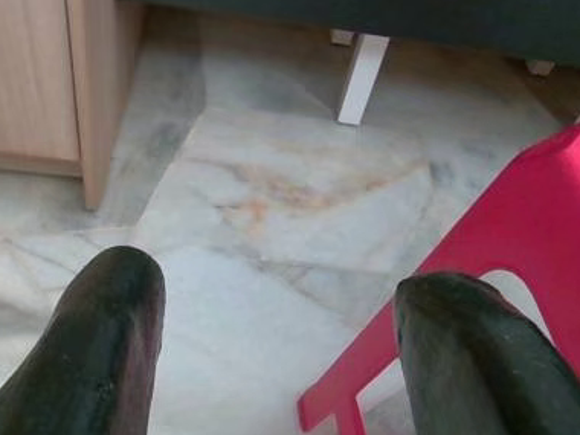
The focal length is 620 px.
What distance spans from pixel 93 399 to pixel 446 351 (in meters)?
0.04

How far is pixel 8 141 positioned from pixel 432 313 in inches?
28.74

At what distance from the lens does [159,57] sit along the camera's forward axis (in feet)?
3.50

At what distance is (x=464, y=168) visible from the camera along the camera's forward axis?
3.388 feet

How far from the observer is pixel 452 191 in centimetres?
98.8

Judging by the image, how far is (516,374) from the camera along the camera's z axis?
71mm

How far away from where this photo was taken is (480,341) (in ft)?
0.25

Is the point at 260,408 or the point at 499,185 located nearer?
the point at 499,185

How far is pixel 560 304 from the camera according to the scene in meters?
0.32

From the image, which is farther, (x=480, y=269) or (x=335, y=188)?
(x=335, y=188)

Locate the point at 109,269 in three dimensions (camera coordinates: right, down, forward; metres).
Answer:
(-0.026, 0.008, 0.088)

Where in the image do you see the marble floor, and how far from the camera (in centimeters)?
(200, 209), 85.3 centimeters

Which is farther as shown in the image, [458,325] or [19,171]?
[19,171]

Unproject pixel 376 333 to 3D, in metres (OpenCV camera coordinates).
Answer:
(0.072, 0.099, 0.527)

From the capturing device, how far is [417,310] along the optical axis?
0.09m

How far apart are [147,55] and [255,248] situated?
44.2 cm

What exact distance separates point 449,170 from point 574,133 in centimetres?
66.5

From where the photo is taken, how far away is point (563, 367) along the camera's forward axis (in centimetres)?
7.3
